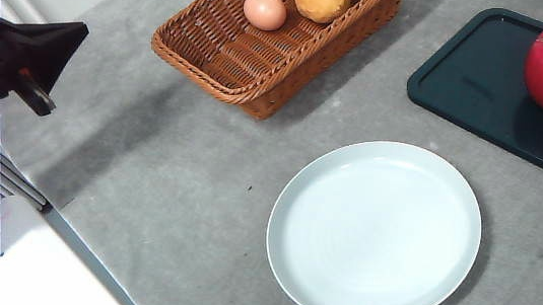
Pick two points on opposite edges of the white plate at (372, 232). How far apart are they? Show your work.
True size ≈ 18.4 cm
Edges: (267, 234), (480, 234)
Size in the image = 480 - 267 = 213 px
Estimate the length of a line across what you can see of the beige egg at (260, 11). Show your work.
True size ≈ 5.1 cm
Edges: (244, 11), (285, 11)
Size in the image = 285 - 244 = 41 px
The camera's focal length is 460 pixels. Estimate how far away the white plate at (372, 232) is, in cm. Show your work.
Depth = focal length · true size / size in the image = 460 · 18.4 / 213 = 39.7 cm
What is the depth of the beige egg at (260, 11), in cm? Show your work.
Depth = focal length · true size / size in the image = 460 · 5.1 / 41 = 57.2 cm
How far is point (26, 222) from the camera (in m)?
0.503
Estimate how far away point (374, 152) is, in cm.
44.2
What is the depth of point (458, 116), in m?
0.449
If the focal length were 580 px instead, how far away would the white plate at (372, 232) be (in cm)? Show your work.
Depth = focal length · true size / size in the image = 580 · 18.4 / 213 = 50.1 cm
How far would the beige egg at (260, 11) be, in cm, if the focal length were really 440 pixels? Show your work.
Depth = focal length · true size / size in the image = 440 · 5.1 / 41 = 54.7 cm
